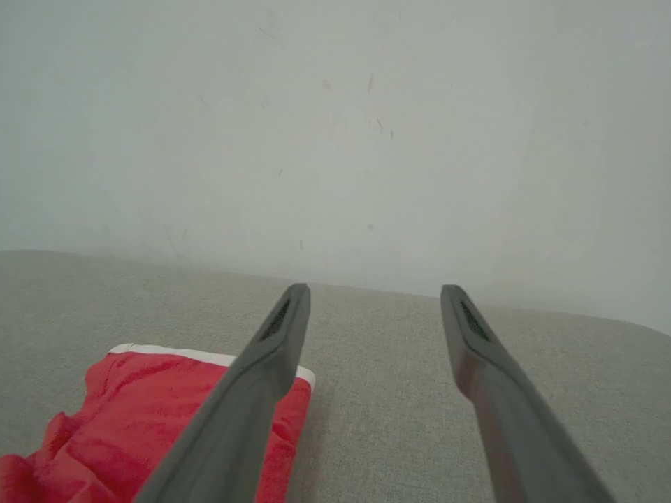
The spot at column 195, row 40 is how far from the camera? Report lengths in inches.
22.2 inches.

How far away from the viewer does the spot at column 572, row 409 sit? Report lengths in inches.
10.4 inches.

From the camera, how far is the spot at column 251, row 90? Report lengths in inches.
22.3 inches.

